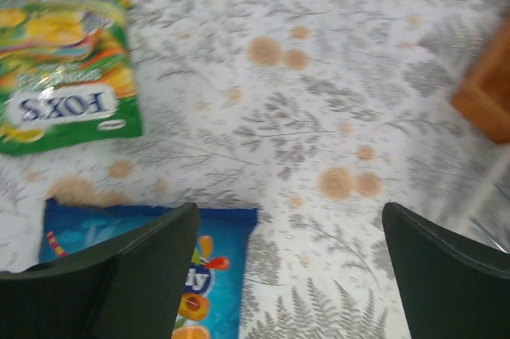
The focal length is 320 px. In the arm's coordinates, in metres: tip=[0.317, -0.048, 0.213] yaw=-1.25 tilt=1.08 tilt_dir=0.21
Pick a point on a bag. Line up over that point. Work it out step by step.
Bag: pixel (64, 83)
Spot straight below the gripper: (258, 217)
Gap right in the picture ≈ -0.194 m
Gap up in the picture ≈ 0.129 m
Picture right, in the arm's axes = (cos(yaw), sin(yaw)) = (cos(-1.25), sin(-1.25)) = (0.315, -0.949)
Picture up, in the arm's axes = (-sin(yaw), cos(yaw)) = (0.949, 0.315)
Move = gap right × picture right + gap up × picture up = -0.194 × (0.315, -0.949) + 0.129 × (0.949, 0.315) = (0.061, 0.225) m
New position = tip + move = (0.317, -0.048) + (0.061, 0.225) = (0.378, 0.177) m
Distance to move = √(0.061² + 0.225²) = 0.233 m
Lined up already (within 0.02 m)? 0.233 ≥ 0.02, so no
